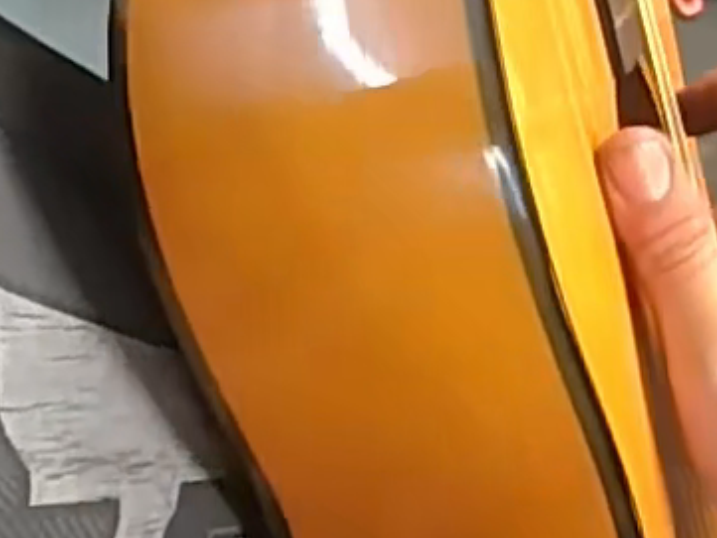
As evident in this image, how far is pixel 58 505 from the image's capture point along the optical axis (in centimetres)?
26.1

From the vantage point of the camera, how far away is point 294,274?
29.4cm

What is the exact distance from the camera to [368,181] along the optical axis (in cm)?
29.4

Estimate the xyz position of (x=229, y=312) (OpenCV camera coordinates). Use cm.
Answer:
(-3.0, 1.0, 29.3)

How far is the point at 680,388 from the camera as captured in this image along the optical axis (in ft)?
0.98

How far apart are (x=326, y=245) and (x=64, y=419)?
0.07 m

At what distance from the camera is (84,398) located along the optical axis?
283mm

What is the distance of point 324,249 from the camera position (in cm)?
29.4

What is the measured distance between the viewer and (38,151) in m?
0.30

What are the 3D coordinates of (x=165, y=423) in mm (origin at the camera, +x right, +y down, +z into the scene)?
(-47, 37, 306)

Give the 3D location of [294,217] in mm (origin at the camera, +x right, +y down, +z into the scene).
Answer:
(-15, -13, 294)

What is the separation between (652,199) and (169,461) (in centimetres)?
13.4

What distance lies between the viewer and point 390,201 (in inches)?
11.54

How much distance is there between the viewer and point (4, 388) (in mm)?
263
